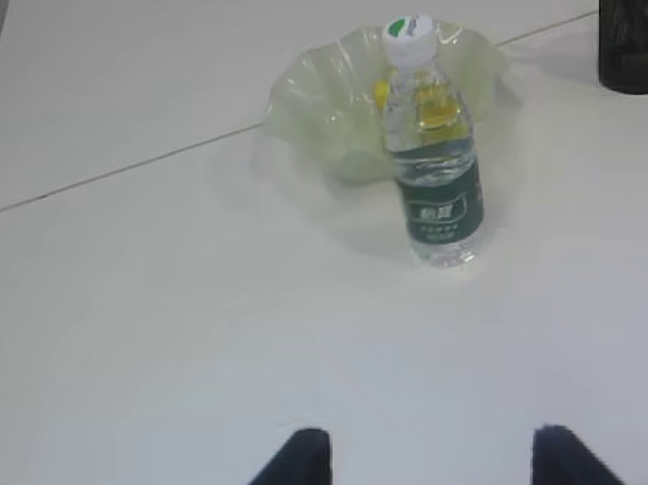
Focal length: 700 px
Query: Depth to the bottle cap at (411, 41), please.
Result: 16.3 inches
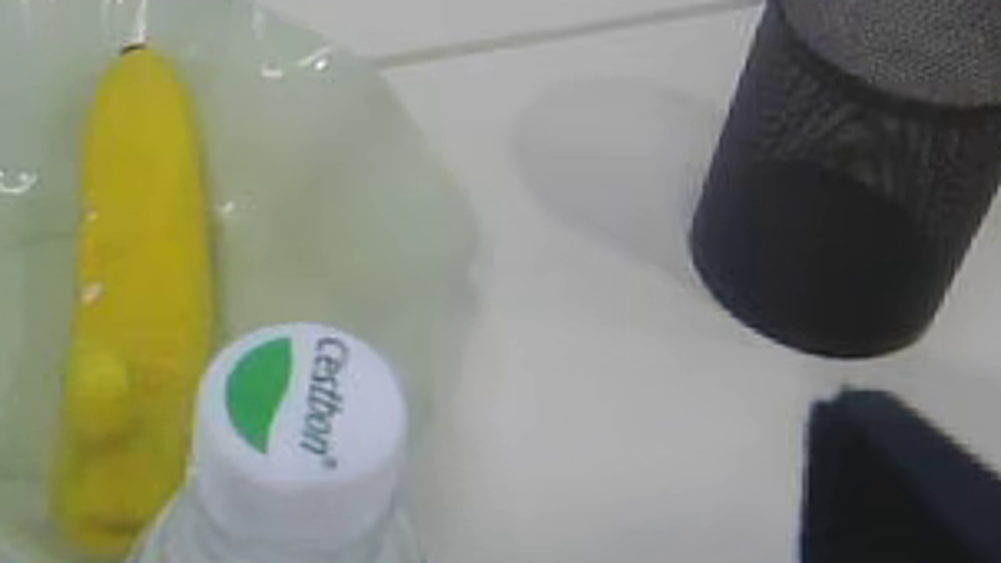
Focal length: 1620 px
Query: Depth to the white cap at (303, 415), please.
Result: 9.4 inches
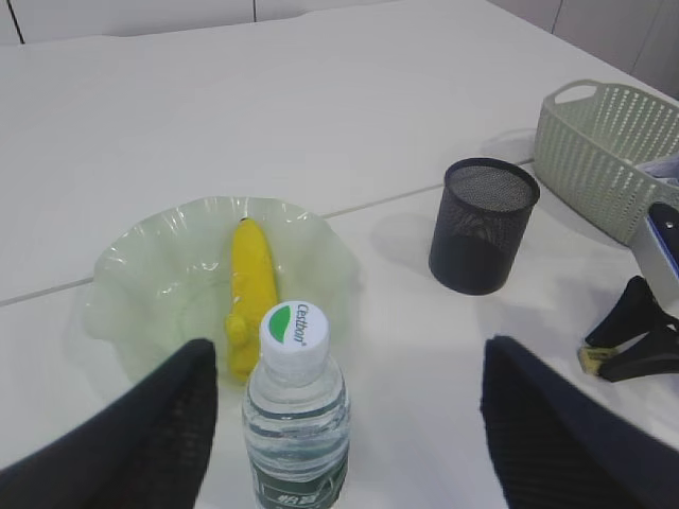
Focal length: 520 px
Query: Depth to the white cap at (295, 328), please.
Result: 9.4 inches
